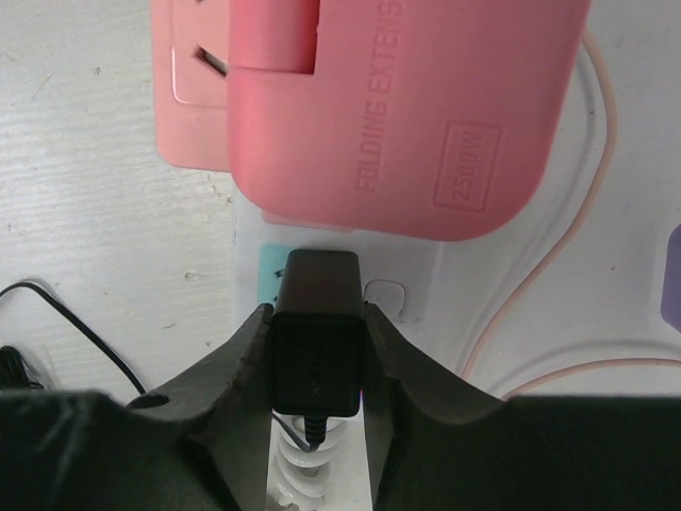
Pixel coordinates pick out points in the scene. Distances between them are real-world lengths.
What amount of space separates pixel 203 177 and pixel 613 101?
161 mm

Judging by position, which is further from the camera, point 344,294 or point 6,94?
point 6,94

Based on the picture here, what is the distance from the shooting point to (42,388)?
0.24 m

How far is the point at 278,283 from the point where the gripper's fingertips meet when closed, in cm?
5.8

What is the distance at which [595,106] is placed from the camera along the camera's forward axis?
0.17m

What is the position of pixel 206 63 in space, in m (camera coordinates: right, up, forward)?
(-0.034, 0.049, 0.117)

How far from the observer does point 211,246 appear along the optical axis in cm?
20.3

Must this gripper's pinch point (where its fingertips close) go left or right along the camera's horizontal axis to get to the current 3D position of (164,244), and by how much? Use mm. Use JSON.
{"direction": "left", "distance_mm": 72}

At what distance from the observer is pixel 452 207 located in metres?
0.09

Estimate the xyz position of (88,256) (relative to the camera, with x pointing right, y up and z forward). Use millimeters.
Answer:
(-117, 0, 208)

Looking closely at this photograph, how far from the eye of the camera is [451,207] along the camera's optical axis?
0.09 metres

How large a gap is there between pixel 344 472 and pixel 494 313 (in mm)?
119

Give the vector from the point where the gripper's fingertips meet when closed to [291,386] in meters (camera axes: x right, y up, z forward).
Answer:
(-0.006, -0.019, -0.025)

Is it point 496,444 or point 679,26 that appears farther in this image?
point 679,26

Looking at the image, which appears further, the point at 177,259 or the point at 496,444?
the point at 177,259

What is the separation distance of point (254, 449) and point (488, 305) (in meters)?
0.14

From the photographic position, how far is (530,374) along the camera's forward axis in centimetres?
21.6

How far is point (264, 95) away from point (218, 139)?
0.114 ft

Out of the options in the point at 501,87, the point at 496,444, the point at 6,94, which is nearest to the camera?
the point at 496,444

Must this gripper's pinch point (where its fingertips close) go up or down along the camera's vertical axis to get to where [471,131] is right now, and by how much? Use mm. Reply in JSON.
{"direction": "up", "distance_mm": 40}

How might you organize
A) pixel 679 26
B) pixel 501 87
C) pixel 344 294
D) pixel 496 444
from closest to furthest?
pixel 496 444 < pixel 501 87 < pixel 344 294 < pixel 679 26

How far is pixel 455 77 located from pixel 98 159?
0.16 metres

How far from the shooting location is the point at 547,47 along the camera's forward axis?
0.275 feet

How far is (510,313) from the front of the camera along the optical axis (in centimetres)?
20.6

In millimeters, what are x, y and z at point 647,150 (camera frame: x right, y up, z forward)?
(116, 40, 178)

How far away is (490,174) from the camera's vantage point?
0.09 metres

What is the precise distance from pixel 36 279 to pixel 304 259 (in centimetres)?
13.9
